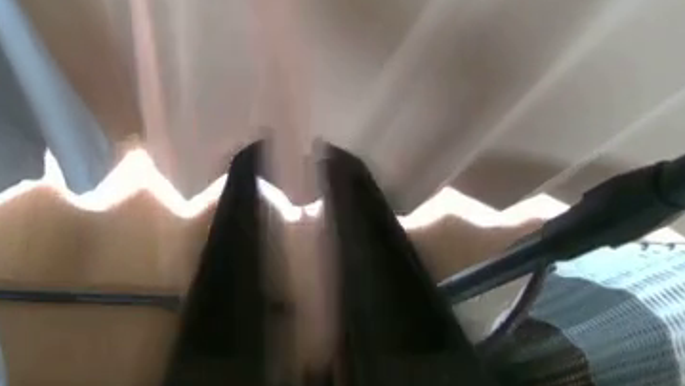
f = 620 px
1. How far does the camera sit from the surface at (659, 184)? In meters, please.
Roughly 0.301 meters from the viewpoint.
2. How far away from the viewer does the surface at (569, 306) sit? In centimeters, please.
Close to 92.6 centimeters.
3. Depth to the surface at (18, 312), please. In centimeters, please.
91.0 centimeters.
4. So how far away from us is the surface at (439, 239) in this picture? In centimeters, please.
About 112.3 centimeters.
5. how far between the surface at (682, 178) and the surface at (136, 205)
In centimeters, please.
My estimate is 86.3 centimeters.
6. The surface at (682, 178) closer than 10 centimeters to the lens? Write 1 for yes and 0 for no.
0
